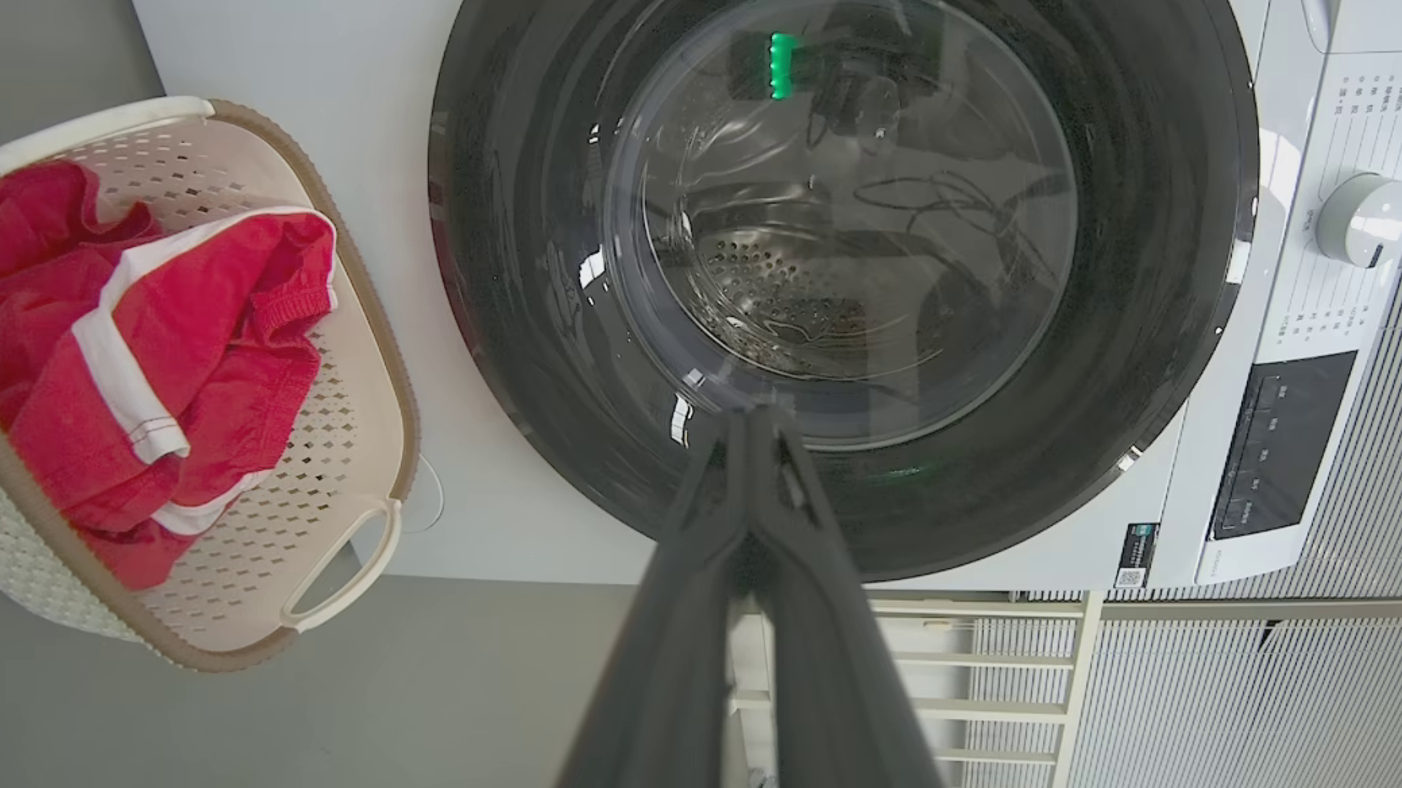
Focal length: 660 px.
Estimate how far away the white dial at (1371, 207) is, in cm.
41.3
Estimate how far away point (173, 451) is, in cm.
30.3
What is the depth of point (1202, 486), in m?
0.508
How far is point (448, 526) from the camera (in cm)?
57.5
